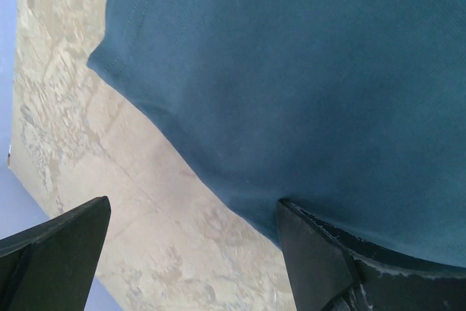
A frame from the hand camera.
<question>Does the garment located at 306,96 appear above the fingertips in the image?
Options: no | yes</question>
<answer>yes</answer>
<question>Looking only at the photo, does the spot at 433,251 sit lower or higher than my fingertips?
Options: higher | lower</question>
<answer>lower</answer>
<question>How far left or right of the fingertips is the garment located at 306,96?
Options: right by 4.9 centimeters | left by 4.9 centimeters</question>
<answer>right by 4.9 centimeters</answer>
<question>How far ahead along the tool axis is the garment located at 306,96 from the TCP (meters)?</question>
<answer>0.014 meters</answer>
